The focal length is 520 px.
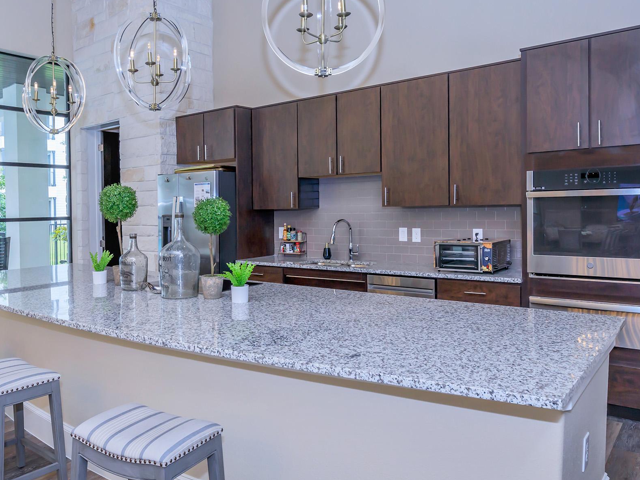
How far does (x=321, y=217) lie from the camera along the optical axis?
4.99 meters

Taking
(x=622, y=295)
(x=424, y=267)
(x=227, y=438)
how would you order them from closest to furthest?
(x=227, y=438)
(x=622, y=295)
(x=424, y=267)

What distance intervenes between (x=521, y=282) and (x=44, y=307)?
2.83 metres

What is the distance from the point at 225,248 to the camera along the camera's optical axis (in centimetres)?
484

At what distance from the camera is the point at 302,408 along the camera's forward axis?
1.84 m

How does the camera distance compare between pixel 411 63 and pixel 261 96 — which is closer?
pixel 411 63

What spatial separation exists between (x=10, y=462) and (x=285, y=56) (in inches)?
96.3

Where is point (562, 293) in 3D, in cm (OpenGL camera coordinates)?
(148, -33, -340)

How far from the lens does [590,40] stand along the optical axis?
3.23 meters

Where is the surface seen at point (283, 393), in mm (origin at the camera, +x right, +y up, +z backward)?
(-135, -550, -1874)

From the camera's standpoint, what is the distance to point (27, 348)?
288 centimetres

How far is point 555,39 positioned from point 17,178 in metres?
5.38

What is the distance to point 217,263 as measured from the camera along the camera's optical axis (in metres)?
4.66

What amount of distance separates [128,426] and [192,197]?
11.5ft

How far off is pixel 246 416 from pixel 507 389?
104 cm

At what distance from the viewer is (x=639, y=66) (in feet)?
10.2

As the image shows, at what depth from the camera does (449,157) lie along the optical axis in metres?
3.94

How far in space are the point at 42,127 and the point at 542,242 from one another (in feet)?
10.8

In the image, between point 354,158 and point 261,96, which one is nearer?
point 354,158

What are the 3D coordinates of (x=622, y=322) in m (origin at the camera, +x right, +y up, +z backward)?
(1.13, -0.31, -2.10)

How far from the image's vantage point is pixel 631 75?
10.2 feet

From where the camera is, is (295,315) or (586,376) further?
(295,315)

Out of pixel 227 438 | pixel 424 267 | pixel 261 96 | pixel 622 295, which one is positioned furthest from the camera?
pixel 261 96
